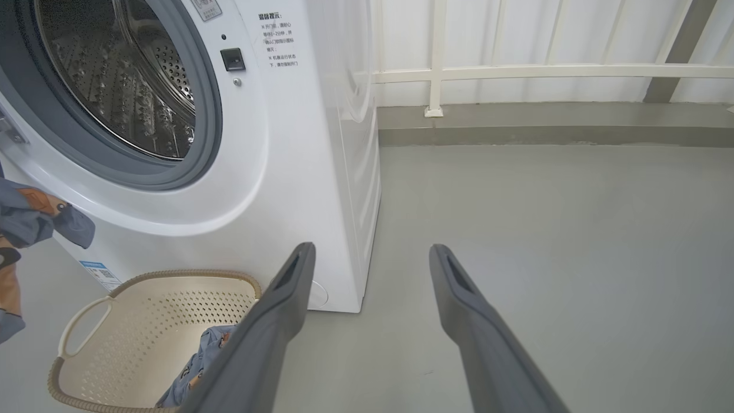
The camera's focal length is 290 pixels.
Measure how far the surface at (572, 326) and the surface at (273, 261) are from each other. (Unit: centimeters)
Approximately 51.8 centimeters.
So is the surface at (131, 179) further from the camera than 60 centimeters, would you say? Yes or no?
no
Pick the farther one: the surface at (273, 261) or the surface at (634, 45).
The surface at (634, 45) is the farther one.
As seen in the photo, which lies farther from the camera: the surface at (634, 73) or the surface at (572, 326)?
The farther one is the surface at (634, 73).
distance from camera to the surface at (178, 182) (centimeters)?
40.9 centimeters, roughly.
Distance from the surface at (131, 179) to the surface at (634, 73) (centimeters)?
Roughly 141.2 centimeters in a straight line.
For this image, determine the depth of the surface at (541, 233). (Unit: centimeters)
Somewhere near 66.6 centimeters.
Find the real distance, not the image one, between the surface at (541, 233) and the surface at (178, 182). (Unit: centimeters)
Roughly 73.1 centimeters in a straight line.
